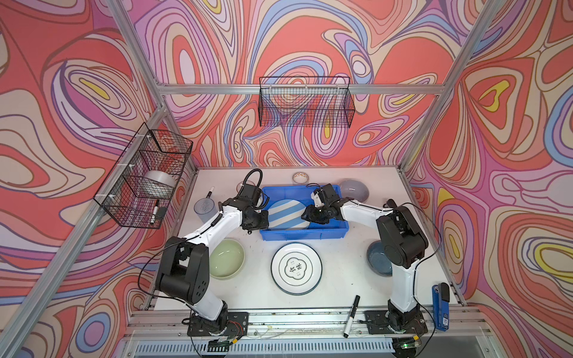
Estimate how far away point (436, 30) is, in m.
0.80
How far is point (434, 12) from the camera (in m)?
0.76
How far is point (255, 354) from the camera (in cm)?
69.2
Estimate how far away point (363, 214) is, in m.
0.64
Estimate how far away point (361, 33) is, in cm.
81.1
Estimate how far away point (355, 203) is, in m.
0.71
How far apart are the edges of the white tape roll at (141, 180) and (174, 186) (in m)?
0.10
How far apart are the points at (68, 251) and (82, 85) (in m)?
0.44
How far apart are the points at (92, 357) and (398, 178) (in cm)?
141.2
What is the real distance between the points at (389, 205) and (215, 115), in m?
0.93
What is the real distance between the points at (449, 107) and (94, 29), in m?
1.30
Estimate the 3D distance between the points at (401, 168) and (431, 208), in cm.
32.7
